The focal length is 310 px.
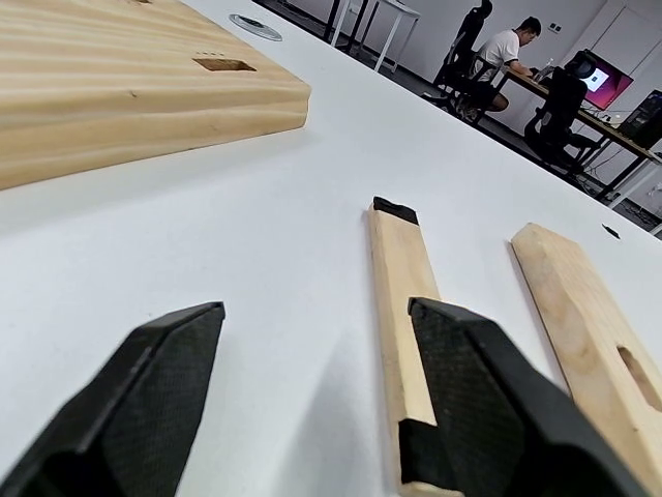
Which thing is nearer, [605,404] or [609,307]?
[605,404]

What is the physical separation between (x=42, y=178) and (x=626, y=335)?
0.298 meters

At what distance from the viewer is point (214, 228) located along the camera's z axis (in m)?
0.146

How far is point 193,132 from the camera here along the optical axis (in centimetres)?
17.4

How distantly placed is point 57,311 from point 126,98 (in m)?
0.094

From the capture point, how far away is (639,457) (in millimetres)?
117

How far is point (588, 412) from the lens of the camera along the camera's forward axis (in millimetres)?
146

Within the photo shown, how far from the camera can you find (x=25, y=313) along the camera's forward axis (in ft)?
0.313

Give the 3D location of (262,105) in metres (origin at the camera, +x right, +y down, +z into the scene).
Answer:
(-0.041, -0.109, 0.201)

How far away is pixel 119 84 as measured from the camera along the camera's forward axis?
13.4cm

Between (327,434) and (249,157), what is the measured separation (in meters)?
0.163

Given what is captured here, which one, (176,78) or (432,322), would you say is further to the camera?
(176,78)

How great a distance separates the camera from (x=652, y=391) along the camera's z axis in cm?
14.7

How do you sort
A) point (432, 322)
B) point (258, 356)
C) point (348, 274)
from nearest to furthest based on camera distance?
1. point (432, 322)
2. point (258, 356)
3. point (348, 274)

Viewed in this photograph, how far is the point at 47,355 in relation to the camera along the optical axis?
9.0 centimetres

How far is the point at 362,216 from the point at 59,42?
6.63 inches

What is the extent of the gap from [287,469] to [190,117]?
17.0 centimetres

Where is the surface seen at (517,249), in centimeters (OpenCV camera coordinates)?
(14.5, -2.0, 23.8)

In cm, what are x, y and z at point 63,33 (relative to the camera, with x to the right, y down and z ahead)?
(-12.4, -11.5, 14.6)

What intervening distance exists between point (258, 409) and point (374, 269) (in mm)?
91

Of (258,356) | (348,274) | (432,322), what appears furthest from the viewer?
(348,274)

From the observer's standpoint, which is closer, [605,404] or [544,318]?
[605,404]

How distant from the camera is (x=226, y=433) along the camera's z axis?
9.4cm
